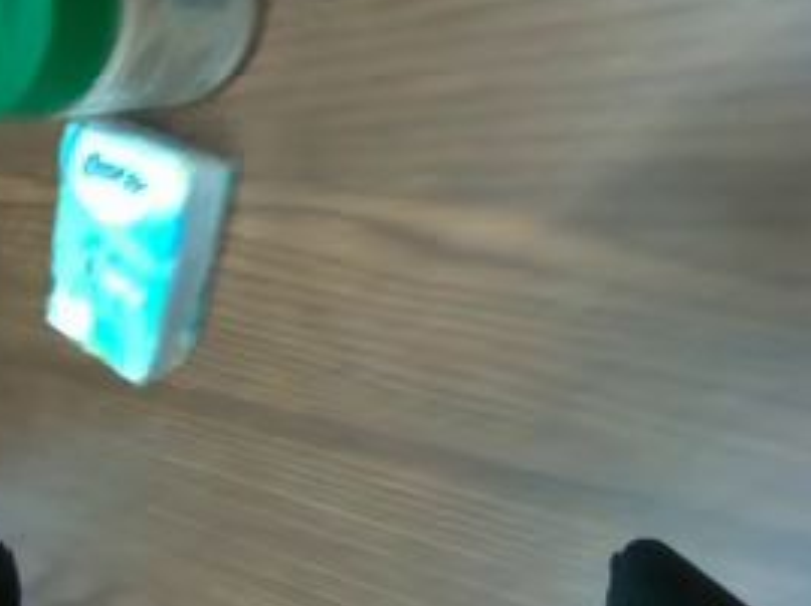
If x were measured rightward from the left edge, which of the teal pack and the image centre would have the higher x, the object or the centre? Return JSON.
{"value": "the centre"}
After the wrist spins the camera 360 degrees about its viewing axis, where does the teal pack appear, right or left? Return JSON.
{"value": "left"}
